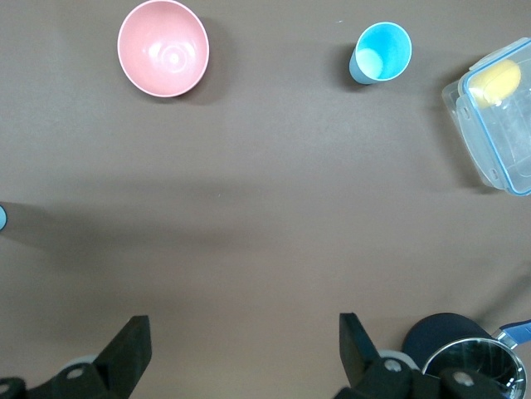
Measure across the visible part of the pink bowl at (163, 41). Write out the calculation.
Physical size ≈ 13.2 cm
Edges: (118, 48), (208, 48)
Size in the image = 208 - 118 = 90 px
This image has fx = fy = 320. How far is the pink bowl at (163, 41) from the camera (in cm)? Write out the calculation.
Distance = focal length × physical size / size in the image = 320 × 13.2 / 90 = 46.9 cm
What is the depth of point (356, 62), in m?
0.460
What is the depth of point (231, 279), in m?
0.576
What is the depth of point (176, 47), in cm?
49.7
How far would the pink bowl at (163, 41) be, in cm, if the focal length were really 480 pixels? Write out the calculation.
Distance = focal length × physical size / size in the image = 480 × 13.2 / 90 = 70.4 cm
